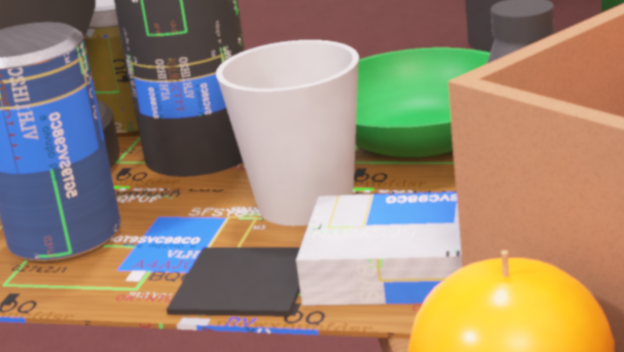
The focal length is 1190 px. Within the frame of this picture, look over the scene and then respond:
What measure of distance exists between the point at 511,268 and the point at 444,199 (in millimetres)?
161

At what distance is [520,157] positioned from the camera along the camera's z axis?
498 mm

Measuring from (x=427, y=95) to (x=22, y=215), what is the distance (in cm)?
29.0

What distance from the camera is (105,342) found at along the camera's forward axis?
1.764m

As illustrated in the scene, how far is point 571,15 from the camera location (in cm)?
286.6

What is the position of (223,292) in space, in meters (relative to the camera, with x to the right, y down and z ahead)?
(-0.045, 0.059, 0.607)

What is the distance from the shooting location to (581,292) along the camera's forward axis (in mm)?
457

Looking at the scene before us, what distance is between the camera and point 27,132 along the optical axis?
62.8 cm

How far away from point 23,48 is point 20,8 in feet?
0.265

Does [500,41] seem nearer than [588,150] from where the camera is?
No

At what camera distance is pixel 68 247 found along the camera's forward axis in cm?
65.8

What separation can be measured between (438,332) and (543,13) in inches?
7.42

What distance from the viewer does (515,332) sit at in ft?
1.431

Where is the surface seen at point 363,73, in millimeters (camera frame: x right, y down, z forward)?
(35, -69, 803)

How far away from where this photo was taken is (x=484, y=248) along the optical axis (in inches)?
21.15
